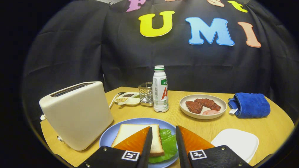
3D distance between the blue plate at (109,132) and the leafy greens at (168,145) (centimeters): 17
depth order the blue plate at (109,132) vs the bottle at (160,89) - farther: bottle
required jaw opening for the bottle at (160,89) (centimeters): 6
